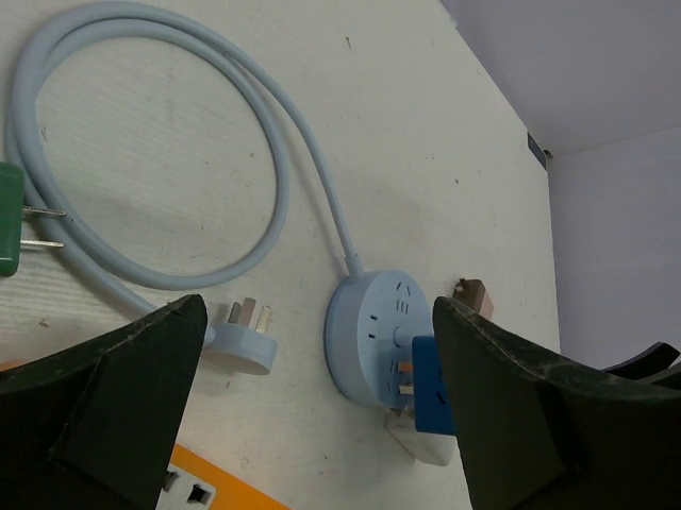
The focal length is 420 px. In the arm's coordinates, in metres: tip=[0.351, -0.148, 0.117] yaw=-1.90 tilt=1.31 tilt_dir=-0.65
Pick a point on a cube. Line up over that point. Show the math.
Cube: at (434, 385)
Going straight down, the gripper lands at: (174, 325)
Gap right in the image ≈ 0.134 m
Gap up in the image ≈ -0.029 m
Image right, in the arm's axes = (cos(yaw), sin(yaw)) = (cos(-1.90), sin(-1.90)) = (-0.323, -0.946)
Image up, in the arm's axes = (-sin(yaw), cos(yaw)) = (0.946, -0.323)
Move = gap right × image right + gap up × image up = 0.134 × (-0.323, -0.946) + (-0.029) × (0.946, -0.323) = (-0.071, -0.117) m
New position = tip + move = (0.351, -0.148) + (-0.071, -0.117) = (0.280, -0.265) m
Length of the move = √((-0.071)² + (-0.117)²) = 0.137 m
Already lined up (within 0.02 m)? 0.137 ≥ 0.02, so no
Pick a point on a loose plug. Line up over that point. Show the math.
Loose plug: at (243, 342)
Going straight down, the gripper lands at: (174, 325)
Gap right in the image ≈ 0.019 m
Gap up in the image ≈ -0.008 m
Image right, in the arm's axes = (cos(yaw), sin(yaw)) = (cos(-1.90), sin(-1.90)) = (-0.323, -0.946)
Image up, in the arm's axes = (-sin(yaw), cos(yaw)) = (0.946, -0.323)
Move = gap right × image right + gap up × image up = 0.019 × (-0.323, -0.946) + (-0.008) × (0.946, -0.323) = (-0.014, -0.015) m
New position = tip + move = (0.351, -0.148) + (-0.014, -0.015) = (0.337, -0.163) m
Length of the move = √((-0.014)² + (-0.015)²) = 0.021 m
Already lined up (within 0.02 m)? 0.021 ≥ 0.02, so no
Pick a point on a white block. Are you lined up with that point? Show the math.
White block: at (420, 446)
Going straight down, the gripper lands at: (174, 325)
Gap right in the image ≈ 0.202 m
Gap up in the image ≈ -0.078 m
Image right, in the arm's axes = (cos(yaw), sin(yaw)) = (cos(-1.90), sin(-1.90)) = (-0.323, -0.946)
Image up, in the arm's axes = (-sin(yaw), cos(yaw)) = (0.946, -0.323)
Move = gap right × image right + gap up × image up = 0.202 × (-0.323, -0.946) + (-0.078) × (0.946, -0.323) = (-0.139, -0.166) m
New position = tip + move = (0.351, -0.148) + (-0.139, -0.166) = (0.212, -0.314) m
Length of the move = √((-0.139)² + (-0.166)²) = 0.217 m
Lined up (within 0.02 m)? 0.217 ≥ 0.02, so no
